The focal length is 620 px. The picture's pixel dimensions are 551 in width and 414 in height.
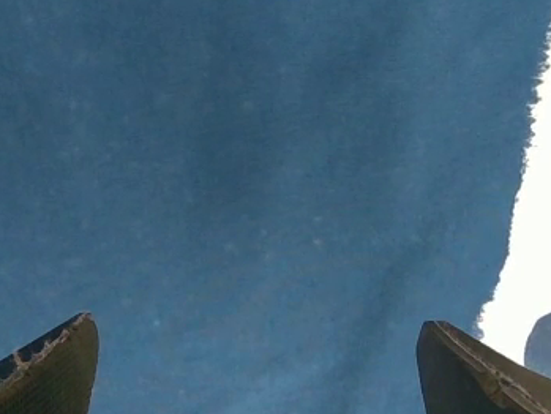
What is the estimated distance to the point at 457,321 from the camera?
0.23 metres

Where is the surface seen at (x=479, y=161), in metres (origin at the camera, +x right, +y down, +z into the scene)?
(0.071, -0.015, 0.217)

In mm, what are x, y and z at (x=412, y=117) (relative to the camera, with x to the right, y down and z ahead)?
(46, -30, 210)

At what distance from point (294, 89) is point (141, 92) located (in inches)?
1.92

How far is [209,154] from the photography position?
206 mm

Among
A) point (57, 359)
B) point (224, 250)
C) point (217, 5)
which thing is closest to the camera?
point (57, 359)

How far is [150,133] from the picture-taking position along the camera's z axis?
0.20 metres

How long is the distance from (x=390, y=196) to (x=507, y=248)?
0.165 feet

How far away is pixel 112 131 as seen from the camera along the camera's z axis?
0.660 feet

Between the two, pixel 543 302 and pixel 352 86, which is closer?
pixel 352 86

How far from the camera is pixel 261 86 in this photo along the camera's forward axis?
20.2cm

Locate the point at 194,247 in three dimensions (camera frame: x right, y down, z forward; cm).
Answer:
(-2.8, 1.4, 21.4)

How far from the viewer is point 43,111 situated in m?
0.20

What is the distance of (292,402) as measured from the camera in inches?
9.26

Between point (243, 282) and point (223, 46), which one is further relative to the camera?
point (243, 282)

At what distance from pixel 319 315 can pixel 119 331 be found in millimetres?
73

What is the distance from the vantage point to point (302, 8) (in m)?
0.20

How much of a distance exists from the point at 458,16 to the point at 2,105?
14.7cm

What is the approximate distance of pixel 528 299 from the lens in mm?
234

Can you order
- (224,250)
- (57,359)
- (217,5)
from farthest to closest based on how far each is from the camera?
(224,250) → (217,5) → (57,359)

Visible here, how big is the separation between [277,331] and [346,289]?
3.0 centimetres

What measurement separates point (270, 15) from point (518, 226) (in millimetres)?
116
